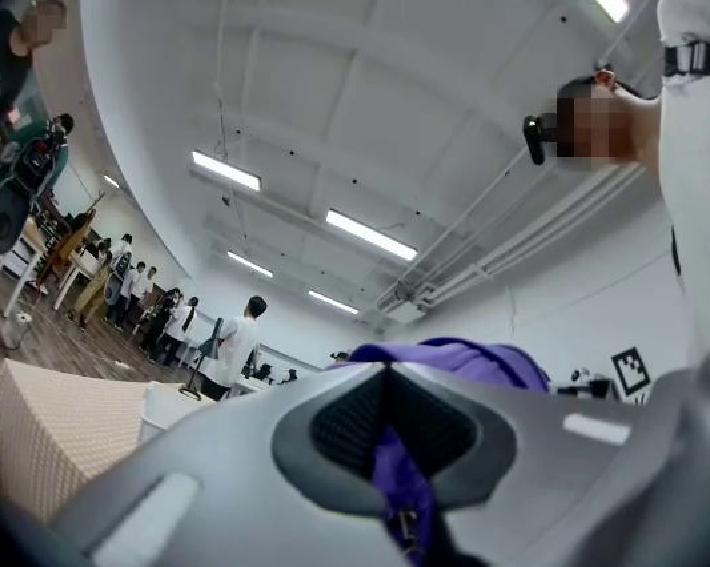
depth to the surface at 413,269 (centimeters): 360.6
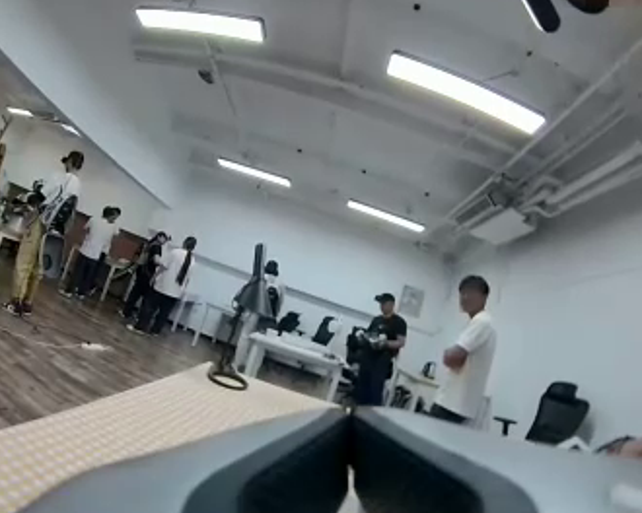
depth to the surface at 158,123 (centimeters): 427.2
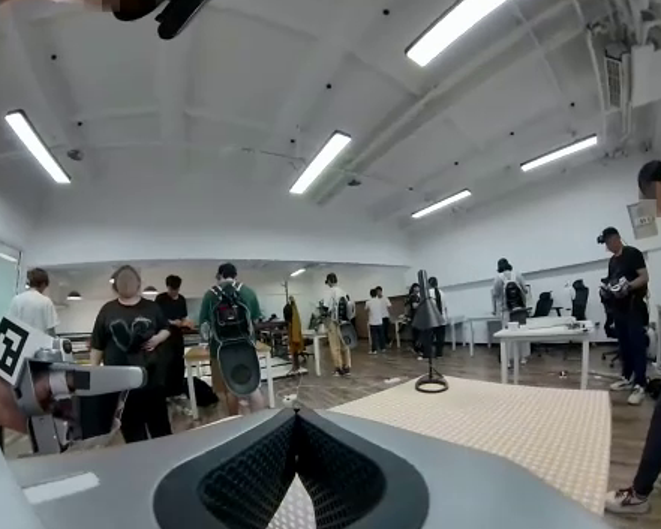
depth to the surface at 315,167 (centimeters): 261.2
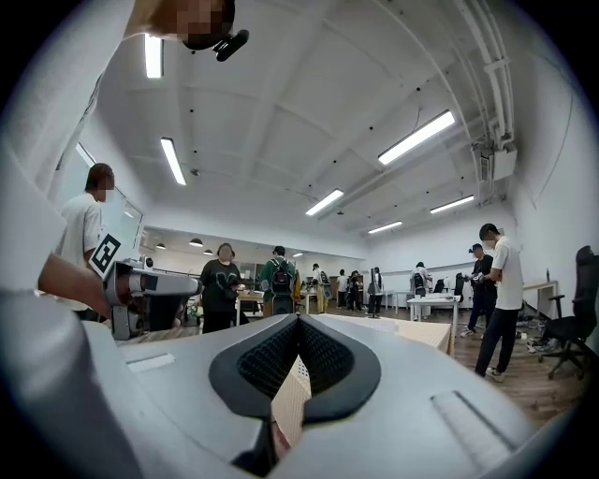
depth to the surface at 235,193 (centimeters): 401.5
